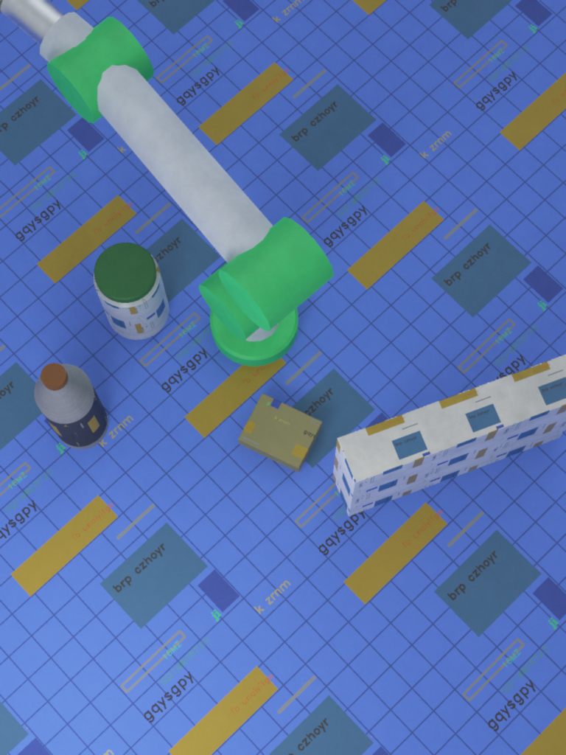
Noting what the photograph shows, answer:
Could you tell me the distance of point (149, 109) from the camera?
1.576 m

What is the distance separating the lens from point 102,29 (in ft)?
5.309

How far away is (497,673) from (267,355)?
19.63 inches

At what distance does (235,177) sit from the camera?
186.1 cm

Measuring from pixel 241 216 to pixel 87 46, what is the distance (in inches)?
11.91

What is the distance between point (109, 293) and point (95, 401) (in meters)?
0.135

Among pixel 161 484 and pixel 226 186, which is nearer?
pixel 226 186

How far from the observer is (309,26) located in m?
1.930

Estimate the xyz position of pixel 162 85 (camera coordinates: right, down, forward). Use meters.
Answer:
(-0.172, -0.417, 1.905)

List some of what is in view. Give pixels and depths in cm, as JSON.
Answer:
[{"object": "bottle", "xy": [71, 405], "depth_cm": 159.2}, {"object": "box", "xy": [451, 436], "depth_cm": 154.3}]

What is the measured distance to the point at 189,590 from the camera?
169.4cm

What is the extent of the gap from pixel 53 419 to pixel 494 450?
0.543 metres

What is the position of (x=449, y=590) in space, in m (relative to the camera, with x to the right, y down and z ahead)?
(0.212, 0.270, 1.691)

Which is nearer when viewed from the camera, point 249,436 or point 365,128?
point 249,436

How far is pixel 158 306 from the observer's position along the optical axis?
1722 millimetres

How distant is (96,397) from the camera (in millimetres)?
1650

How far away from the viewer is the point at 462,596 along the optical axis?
1.689 meters

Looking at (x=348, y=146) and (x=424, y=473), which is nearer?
(x=424, y=473)
